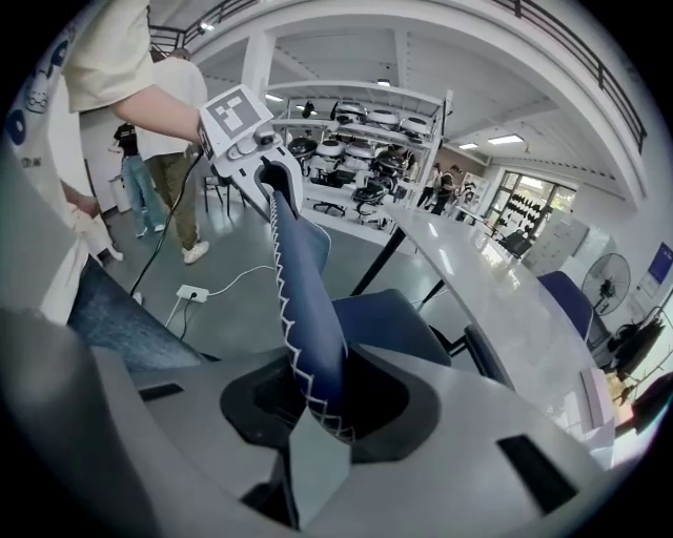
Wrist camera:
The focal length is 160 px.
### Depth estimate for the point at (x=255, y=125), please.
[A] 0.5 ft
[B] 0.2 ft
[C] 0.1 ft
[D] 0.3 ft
A

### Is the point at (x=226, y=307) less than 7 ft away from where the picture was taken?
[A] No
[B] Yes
B

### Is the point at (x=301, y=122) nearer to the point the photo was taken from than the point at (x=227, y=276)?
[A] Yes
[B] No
B

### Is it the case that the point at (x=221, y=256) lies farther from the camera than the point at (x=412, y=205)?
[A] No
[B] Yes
A

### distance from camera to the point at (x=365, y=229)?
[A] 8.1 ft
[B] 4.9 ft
A

